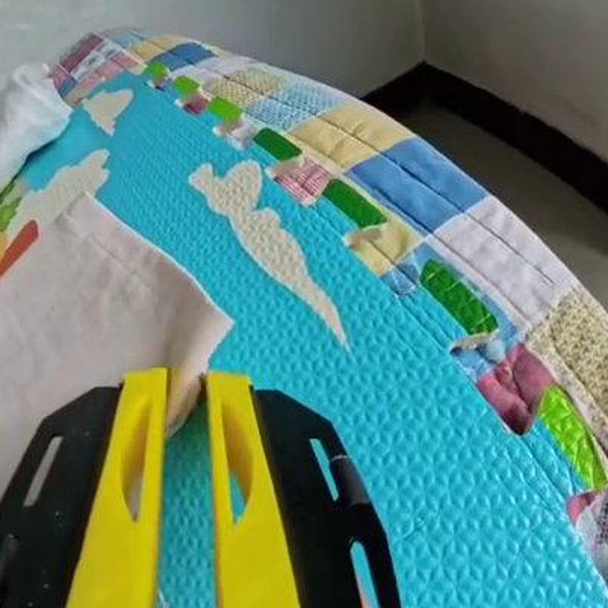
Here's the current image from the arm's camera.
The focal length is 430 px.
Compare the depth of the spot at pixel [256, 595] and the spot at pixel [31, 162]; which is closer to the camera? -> the spot at pixel [256, 595]
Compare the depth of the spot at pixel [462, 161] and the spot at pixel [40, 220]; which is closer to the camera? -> the spot at pixel [40, 220]
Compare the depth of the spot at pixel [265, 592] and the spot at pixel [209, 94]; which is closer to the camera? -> the spot at pixel [265, 592]
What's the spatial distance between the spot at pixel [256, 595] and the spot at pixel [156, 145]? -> 15 inches
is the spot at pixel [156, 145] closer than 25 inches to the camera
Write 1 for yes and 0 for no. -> 1
